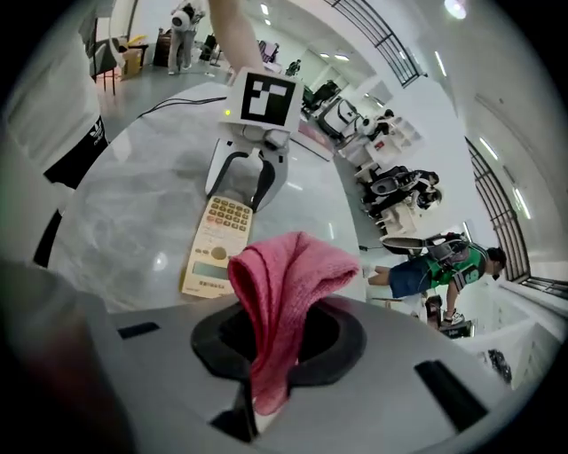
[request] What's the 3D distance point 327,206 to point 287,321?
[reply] Around 0.372 meters.
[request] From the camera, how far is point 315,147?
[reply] Depth: 0.483 meters.
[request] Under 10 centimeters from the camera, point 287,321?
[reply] Yep
